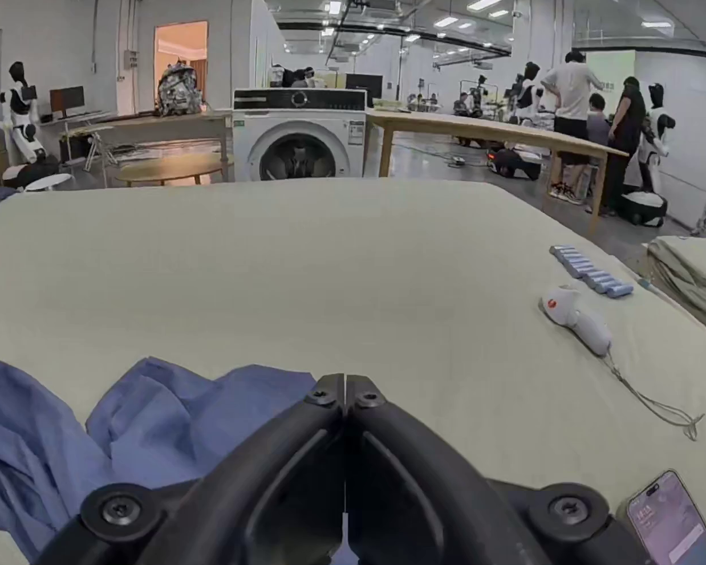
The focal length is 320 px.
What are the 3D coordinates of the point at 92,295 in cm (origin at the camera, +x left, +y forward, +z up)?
(37.6, 37.2, -3.3)

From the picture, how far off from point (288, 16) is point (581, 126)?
756.0 cm

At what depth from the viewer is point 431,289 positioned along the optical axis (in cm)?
45.5

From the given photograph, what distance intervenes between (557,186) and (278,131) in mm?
3500

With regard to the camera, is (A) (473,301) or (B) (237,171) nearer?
(A) (473,301)

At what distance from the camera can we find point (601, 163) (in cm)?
162.8

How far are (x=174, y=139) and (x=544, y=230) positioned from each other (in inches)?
63.87

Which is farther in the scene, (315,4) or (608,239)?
(315,4)

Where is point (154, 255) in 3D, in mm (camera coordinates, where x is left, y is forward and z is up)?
(336, 484, 36)

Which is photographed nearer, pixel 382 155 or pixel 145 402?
pixel 145 402

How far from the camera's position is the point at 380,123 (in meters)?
1.334

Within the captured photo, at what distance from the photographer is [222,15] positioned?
4.245 meters

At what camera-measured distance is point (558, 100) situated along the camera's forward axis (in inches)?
105.48

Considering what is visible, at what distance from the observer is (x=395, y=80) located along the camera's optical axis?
22.383 ft

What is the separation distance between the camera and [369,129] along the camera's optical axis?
1384 millimetres

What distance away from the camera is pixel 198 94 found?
133.9 cm

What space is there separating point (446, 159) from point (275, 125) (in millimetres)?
3999

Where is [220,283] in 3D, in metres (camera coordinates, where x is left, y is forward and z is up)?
(0.187, 0.436, -0.005)

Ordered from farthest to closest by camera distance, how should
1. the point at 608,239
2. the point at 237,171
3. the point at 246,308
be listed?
the point at 608,239 → the point at 237,171 → the point at 246,308

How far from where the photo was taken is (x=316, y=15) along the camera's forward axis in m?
6.258

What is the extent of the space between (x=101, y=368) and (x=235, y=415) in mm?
169

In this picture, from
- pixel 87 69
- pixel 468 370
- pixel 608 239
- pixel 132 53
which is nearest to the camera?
pixel 468 370

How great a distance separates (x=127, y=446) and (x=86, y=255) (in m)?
0.430
